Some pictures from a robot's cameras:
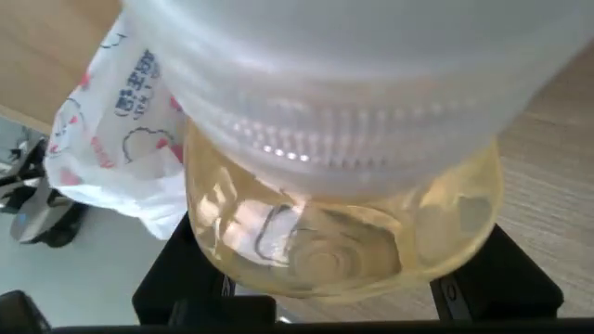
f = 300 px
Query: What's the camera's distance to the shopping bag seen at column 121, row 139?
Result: 0.44 m.
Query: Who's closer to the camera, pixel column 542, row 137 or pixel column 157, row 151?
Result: Pixel column 542, row 137.
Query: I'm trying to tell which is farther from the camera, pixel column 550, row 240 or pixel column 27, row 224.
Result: Pixel column 27, row 224.
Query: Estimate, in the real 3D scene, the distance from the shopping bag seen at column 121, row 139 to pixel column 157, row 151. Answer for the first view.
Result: 0.07 m.
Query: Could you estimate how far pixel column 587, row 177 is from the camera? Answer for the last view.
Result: 0.23 m.
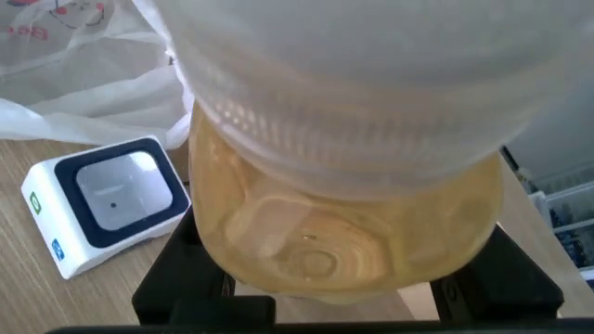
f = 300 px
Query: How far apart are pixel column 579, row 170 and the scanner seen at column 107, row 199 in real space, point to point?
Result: 3.47 m.
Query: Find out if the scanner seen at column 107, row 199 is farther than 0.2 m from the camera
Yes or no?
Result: Yes.
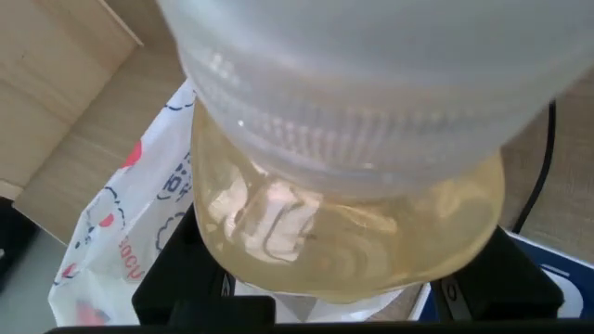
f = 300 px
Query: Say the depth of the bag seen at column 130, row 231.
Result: 0.25 m.
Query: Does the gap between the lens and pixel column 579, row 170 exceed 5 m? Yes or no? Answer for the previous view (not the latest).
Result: No.
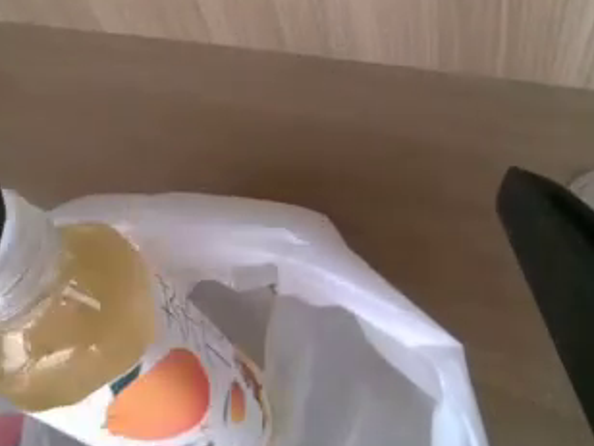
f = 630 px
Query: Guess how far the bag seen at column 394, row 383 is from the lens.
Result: 0.29 m.
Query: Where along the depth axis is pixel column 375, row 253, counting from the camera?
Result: 0.35 m.
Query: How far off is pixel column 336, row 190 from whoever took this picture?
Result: 0.38 m.
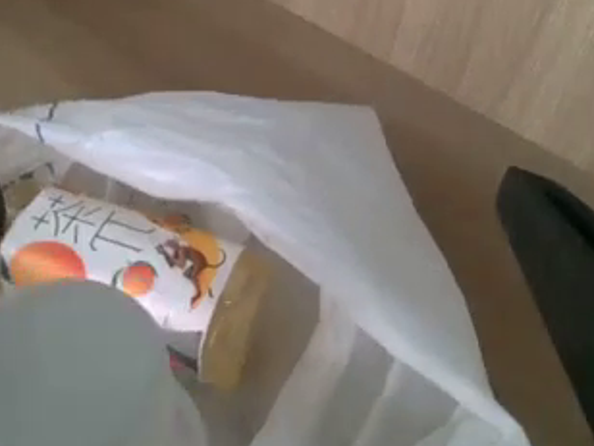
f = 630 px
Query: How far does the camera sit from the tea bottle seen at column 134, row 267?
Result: 0.27 m.
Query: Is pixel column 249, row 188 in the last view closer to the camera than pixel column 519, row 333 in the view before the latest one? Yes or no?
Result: Yes.
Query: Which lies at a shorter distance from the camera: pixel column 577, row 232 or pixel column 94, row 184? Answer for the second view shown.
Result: Pixel column 94, row 184.
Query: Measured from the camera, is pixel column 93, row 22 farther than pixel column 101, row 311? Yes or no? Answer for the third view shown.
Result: Yes.
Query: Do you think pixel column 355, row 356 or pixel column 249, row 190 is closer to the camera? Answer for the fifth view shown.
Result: Pixel column 249, row 190.
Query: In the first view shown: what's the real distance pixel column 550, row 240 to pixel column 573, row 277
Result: 0.03 m.
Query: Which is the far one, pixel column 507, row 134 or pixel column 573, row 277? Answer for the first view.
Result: Pixel column 507, row 134.
